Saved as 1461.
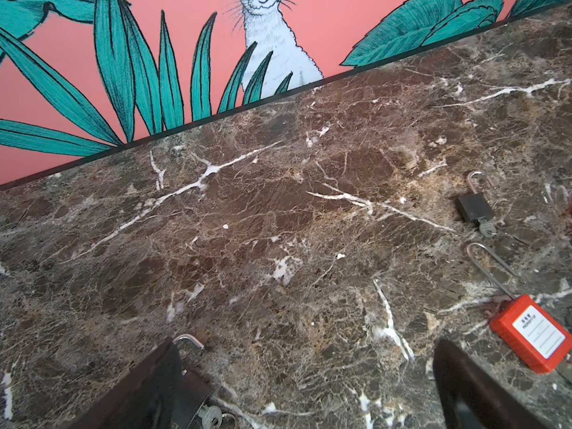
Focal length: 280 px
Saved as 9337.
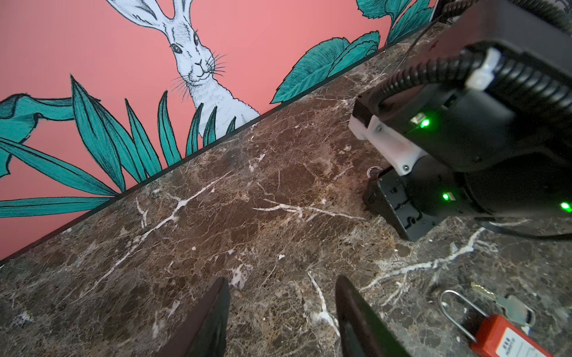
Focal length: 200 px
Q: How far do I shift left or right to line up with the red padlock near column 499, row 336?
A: right by 209 mm
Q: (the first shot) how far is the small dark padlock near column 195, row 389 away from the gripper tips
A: roughly 195 mm
